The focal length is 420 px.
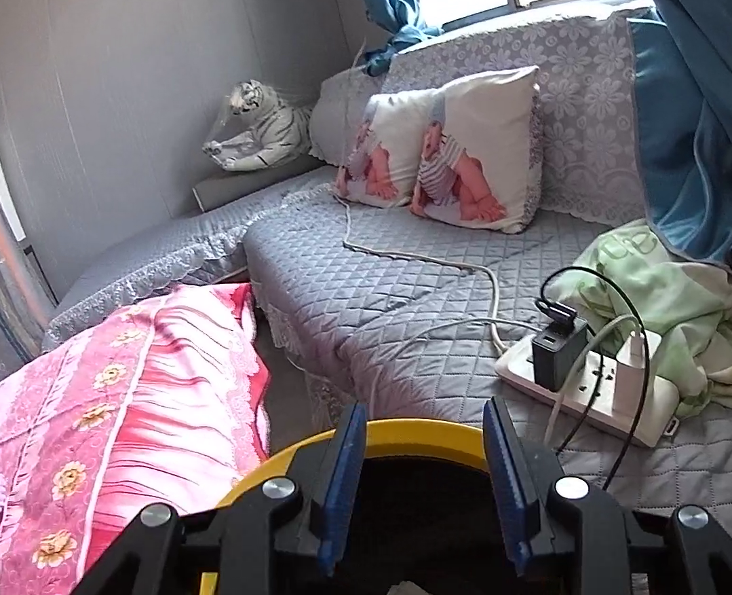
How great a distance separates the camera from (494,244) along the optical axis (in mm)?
795

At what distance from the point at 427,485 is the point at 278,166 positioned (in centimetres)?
211.7

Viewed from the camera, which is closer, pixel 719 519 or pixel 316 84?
pixel 719 519

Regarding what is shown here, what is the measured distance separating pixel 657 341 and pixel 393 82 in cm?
144.1

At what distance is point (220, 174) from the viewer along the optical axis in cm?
214.8

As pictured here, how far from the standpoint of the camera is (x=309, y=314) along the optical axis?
744 millimetres

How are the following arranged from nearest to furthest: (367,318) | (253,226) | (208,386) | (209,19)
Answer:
(208,386) < (367,318) < (253,226) < (209,19)

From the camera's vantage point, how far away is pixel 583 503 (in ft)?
0.214

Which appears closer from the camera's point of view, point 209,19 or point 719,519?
point 719,519

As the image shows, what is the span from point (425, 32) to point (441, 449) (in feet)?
5.670

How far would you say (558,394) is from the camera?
0.371 metres

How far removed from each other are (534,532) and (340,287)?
0.715 m

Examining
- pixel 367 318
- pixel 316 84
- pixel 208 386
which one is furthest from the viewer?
pixel 316 84

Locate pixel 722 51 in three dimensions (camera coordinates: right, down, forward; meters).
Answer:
(0.503, -0.373, 0.359)

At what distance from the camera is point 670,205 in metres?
0.492

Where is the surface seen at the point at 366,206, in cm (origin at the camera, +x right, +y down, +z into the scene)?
(-0.1, -27.9, 126.2)

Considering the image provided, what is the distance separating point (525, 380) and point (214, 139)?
2105mm

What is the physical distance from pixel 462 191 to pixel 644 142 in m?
0.434

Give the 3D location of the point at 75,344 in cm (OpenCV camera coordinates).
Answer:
(-48.3, 7.3, 56.1)

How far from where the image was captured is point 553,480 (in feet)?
0.257

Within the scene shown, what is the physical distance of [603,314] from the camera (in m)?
0.429

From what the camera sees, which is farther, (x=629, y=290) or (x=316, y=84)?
(x=316, y=84)

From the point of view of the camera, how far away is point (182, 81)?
2.033 m
